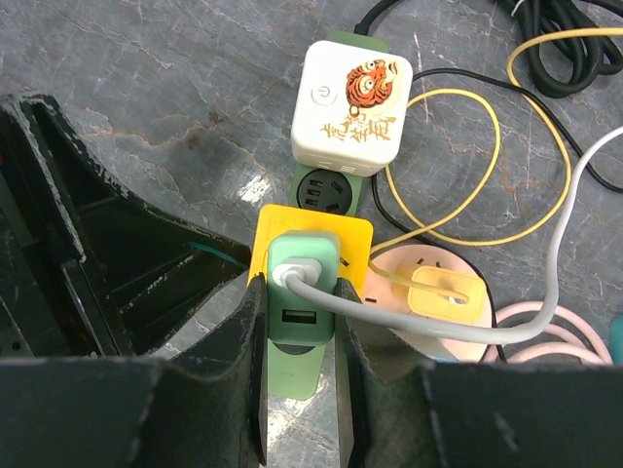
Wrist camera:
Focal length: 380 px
How far apart, point to point, are pixel (308, 40) and pixel (216, 198) (cm)?
13.5 cm
dist pixel (105, 306) to pixel (249, 174) (cm)?
17.1 cm
Tell me if pixel (249, 174) is farther away than pixel (236, 448). Answer yes or no.
yes
distance from camera to pixel (452, 320) (cm)?
20.6 cm
Depth reading at pixel (105, 306) (cm)?
12.6 cm
